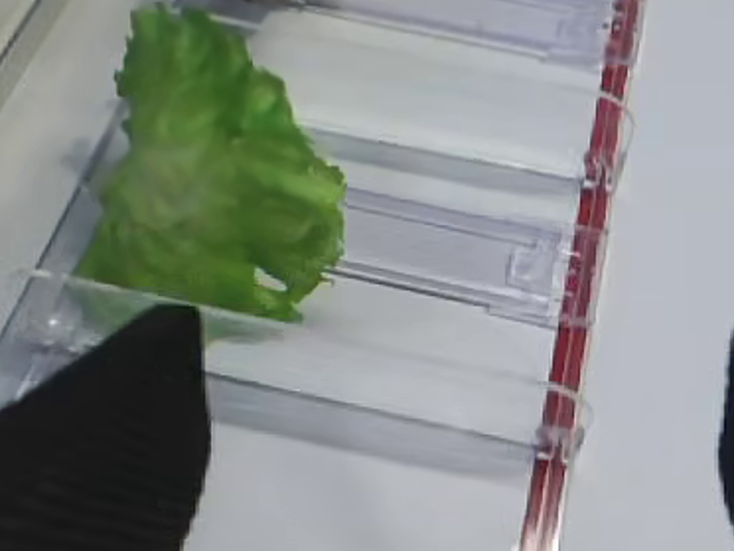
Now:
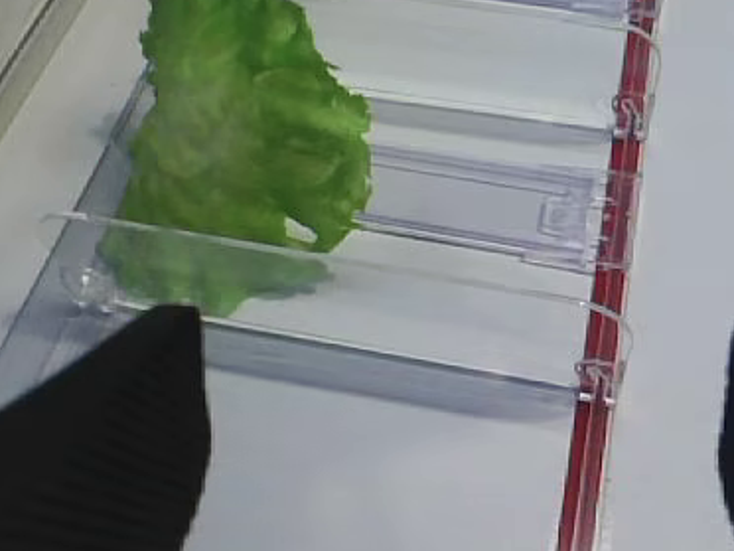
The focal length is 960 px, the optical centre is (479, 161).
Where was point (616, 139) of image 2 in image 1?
[585, 190]
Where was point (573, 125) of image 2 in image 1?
[544, 173]
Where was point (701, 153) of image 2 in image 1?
[666, 209]
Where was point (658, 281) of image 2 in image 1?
[618, 340]
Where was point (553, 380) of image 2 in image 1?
[513, 436]
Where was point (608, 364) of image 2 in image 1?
[566, 428]
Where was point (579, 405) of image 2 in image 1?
[537, 463]
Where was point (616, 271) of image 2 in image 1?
[579, 328]
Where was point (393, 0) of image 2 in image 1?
[371, 33]
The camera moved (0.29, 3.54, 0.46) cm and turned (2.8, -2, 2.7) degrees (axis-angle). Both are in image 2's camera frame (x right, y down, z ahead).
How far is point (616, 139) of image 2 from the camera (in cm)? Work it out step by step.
In image 1: (585, 190)
Lens distortion: small
With the camera's turn undone = (585, 190) rotated by (-2.8, 2, -2.7) degrees = (622, 231)
Shift in y = 231 − 139 = 92 px
Pixels from centre = 231 − 161 = 70 px
Depth = (focal length × move down − pixels from centre × move ahead) ÷ shift = (960 × 3.54 − 70 × 0.46) ÷ 92 = (3398.4 − 32.2) ÷ 92 = 3366.2 ÷ 92 = 36.6 cm
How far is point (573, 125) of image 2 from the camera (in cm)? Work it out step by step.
In image 1: (544, 173)
Lens distortion: small
With the camera's turn undone = (544, 173) rotated by (-2.8, 2, -2.7) degrees = (579, 216)
Shift in y = 216 − 125 = 91 px
Pixels from centre = 216 − 161 = 55 px
Depth = (focal length × move down − pixels from centre × move ahead) ÷ shift = (960 × 3.54 − 55 × 0.46) ÷ 91 = (3398.4 − 25.3) ÷ 91 = 3373.1 ÷ 91 = 37.1 cm
